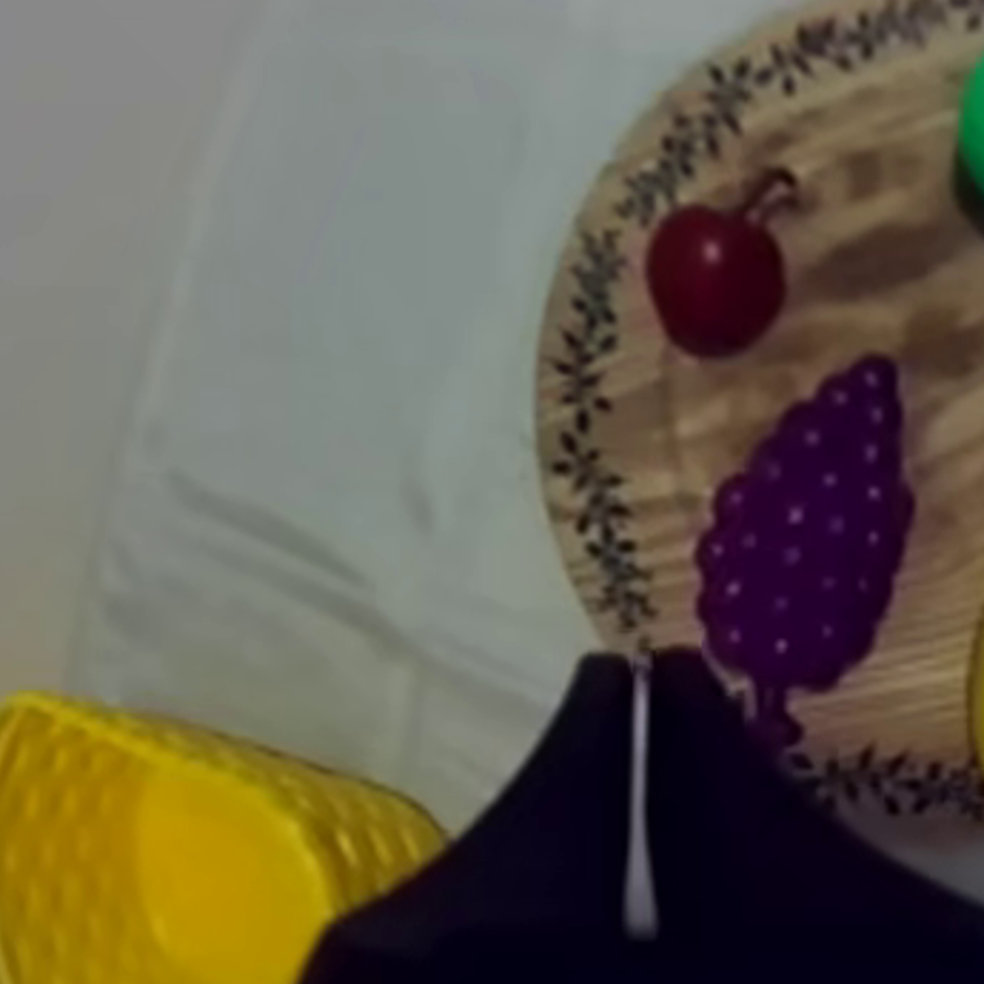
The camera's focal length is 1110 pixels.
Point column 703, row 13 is 0 millimeters above the table.
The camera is 408 millimeters above the table.
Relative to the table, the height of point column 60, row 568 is 24 millimeters.
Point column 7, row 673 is 46 millimeters above the table.
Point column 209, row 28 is 27 millimeters above the table.
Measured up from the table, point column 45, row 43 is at 120 millimeters.
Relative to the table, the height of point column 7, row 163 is 118 millimeters.
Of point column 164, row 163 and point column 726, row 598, point column 726, row 598 is higher.
